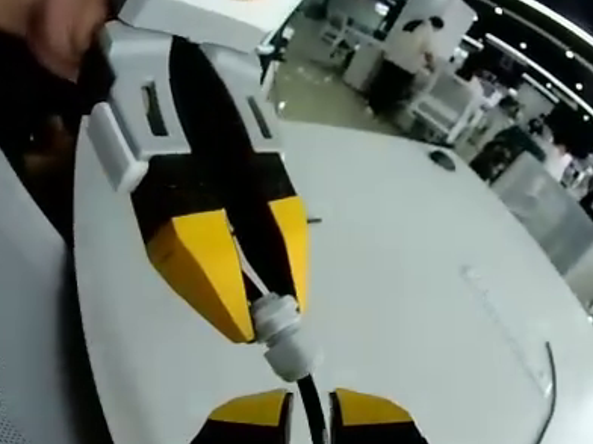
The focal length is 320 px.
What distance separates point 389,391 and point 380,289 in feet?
0.474

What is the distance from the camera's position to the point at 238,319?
3.97 inches

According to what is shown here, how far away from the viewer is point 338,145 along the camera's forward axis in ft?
2.228

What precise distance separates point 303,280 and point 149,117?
0.279ft

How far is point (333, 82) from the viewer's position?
12.491 feet

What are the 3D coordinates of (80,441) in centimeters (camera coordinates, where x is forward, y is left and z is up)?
(16.2, 16.9, -16.9)

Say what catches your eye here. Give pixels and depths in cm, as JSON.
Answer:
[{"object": "gland", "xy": [288, 342], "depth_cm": 10.9}]

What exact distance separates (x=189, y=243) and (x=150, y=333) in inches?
8.27

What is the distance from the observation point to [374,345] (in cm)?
33.9

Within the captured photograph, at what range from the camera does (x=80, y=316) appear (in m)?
0.240

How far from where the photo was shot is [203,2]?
0.333ft

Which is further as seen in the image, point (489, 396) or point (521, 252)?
point (521, 252)

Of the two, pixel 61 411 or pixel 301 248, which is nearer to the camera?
pixel 301 248

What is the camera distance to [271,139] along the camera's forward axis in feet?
0.453

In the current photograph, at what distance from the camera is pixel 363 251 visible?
1.488 ft

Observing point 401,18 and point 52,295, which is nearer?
point 52,295

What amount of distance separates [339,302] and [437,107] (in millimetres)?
2679

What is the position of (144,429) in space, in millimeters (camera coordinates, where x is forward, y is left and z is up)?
(190, 120, -161)
